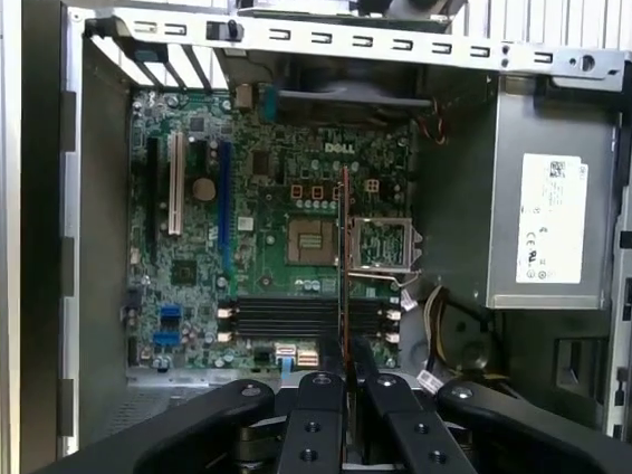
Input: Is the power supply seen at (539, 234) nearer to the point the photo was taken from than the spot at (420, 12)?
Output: yes
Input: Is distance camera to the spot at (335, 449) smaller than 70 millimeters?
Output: no
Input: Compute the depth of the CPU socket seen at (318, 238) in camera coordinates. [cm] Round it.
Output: 40 centimeters or so.
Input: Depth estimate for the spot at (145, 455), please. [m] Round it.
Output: It's about 0.08 meters away.
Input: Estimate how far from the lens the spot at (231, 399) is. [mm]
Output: 106 millimeters from the camera.
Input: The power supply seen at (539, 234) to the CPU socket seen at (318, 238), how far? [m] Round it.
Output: I get 0.19 meters.
